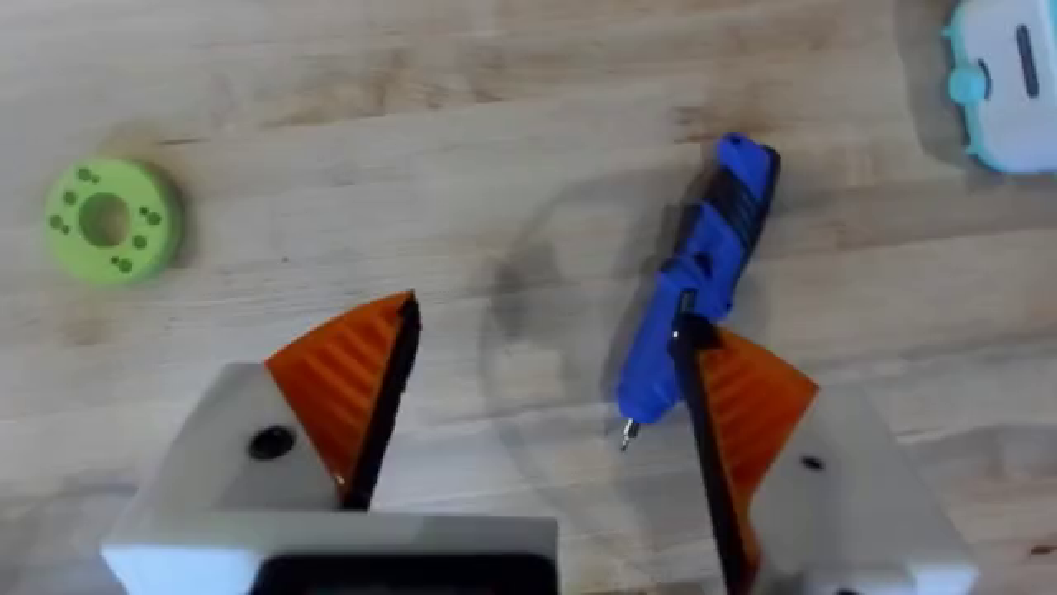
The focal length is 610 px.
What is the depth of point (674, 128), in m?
0.428
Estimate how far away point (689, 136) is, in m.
0.428
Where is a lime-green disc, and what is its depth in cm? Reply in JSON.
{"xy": [111, 209], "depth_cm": 43.3}
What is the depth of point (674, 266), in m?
0.397
